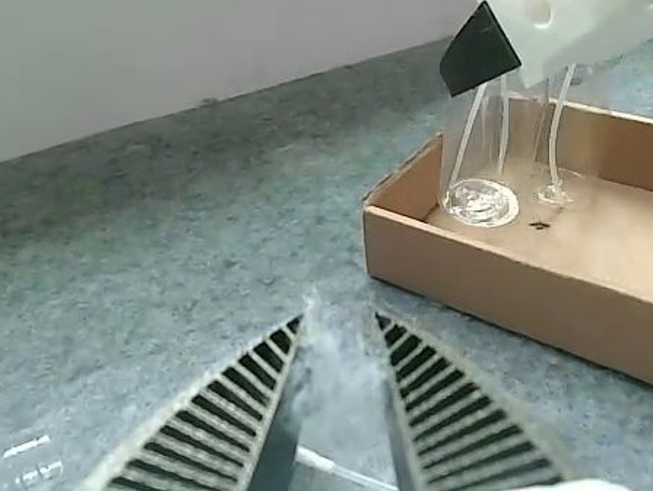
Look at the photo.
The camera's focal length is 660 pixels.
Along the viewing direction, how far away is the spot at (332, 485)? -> 9.4 inches
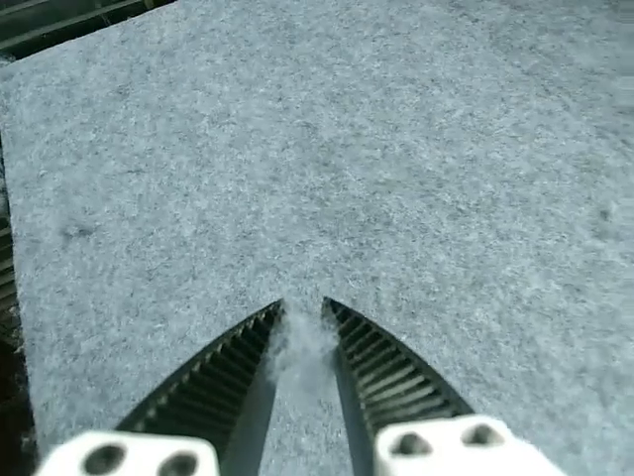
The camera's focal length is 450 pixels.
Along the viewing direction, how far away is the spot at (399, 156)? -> 9.2 inches
